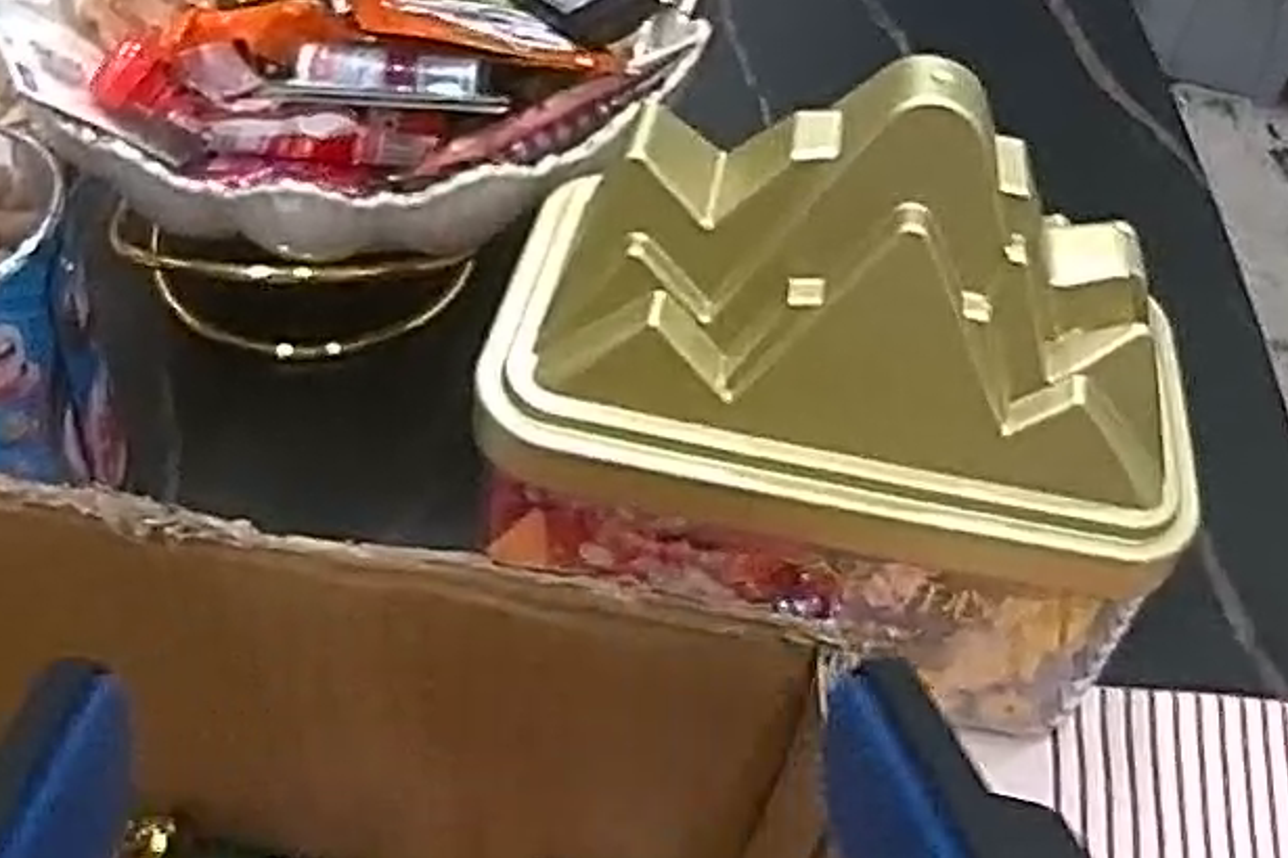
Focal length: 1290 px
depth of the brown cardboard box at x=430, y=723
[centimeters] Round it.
27 cm or so.
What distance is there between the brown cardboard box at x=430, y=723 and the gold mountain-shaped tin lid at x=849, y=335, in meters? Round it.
Straight line: 0.14 m.
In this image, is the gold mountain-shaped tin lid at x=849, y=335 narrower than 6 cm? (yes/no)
no
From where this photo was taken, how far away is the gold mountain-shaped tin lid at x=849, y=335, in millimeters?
Close to 314 mm.
